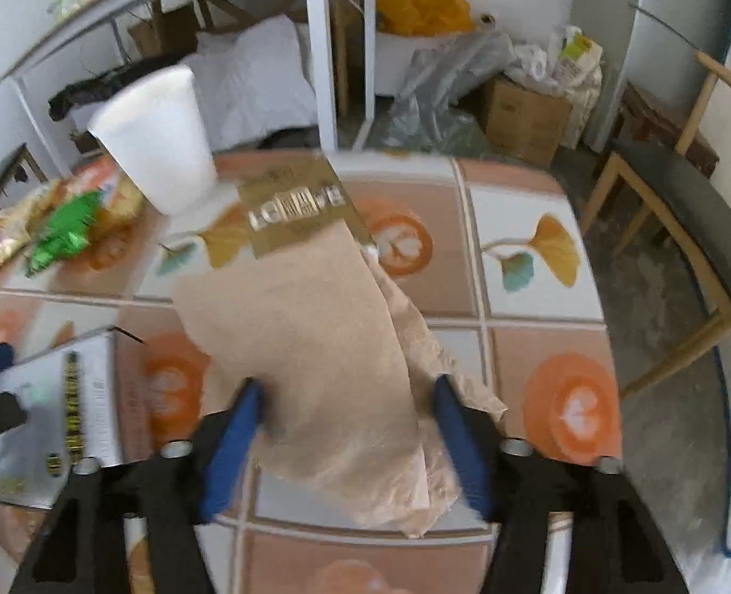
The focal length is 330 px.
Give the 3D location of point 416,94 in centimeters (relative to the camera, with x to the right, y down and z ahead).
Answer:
(14.2, -54.6, 76.8)

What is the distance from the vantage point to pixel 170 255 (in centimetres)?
16.8

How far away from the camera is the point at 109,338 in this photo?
0.102 meters

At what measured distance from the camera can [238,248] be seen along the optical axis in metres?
0.169

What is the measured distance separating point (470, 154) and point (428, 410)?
0.861 metres

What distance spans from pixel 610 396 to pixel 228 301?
17.3 centimetres

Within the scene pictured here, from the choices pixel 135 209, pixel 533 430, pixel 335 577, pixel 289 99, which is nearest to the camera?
pixel 335 577

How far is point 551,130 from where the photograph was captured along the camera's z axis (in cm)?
88.7

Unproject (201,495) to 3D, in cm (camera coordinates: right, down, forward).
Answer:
(-3.6, 4.5, 5.8)

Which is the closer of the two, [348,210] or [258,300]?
[258,300]

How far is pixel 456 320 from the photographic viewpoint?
0.471 ft

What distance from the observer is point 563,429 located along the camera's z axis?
115 mm

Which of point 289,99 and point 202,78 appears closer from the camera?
point 202,78

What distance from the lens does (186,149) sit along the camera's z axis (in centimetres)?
16.0

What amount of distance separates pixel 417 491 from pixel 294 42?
4.072ft

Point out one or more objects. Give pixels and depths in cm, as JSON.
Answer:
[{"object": "tan napkin", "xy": [320, 336], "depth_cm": 10.2}]

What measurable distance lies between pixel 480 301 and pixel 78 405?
0.180 metres

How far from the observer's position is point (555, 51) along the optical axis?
1.000m
